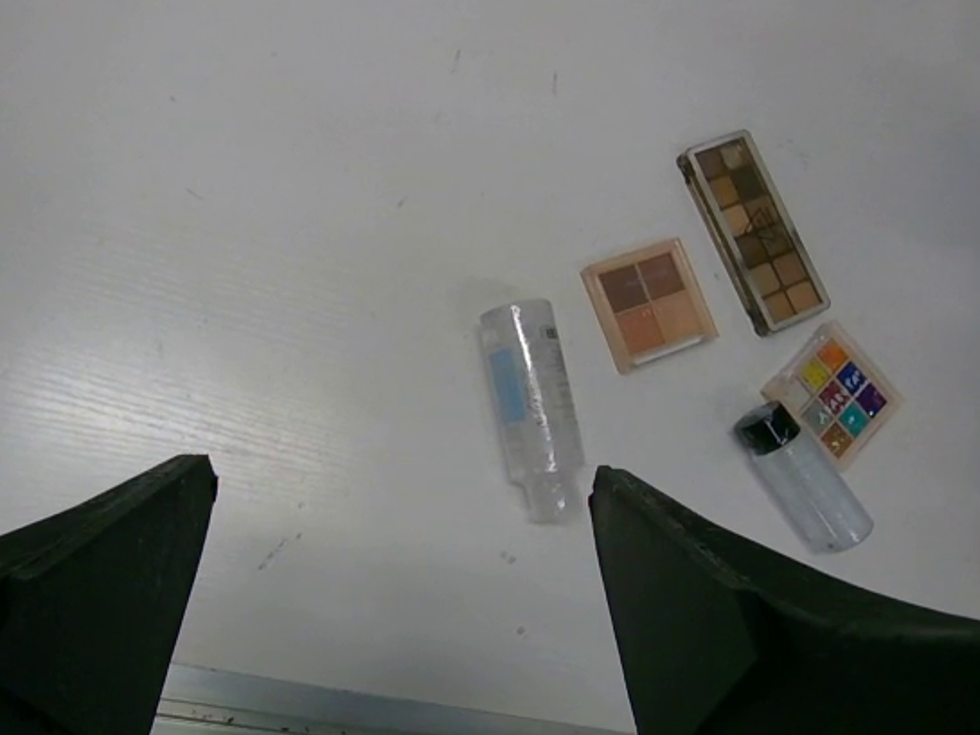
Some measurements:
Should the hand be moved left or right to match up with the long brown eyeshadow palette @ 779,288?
right
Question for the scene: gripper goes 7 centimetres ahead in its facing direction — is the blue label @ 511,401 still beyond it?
yep
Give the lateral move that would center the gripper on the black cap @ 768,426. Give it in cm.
20.3 to the right
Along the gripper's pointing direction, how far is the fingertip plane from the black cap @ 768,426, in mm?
165
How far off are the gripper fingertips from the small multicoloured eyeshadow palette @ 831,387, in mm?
398
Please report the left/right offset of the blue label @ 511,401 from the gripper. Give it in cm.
5.0 to the right
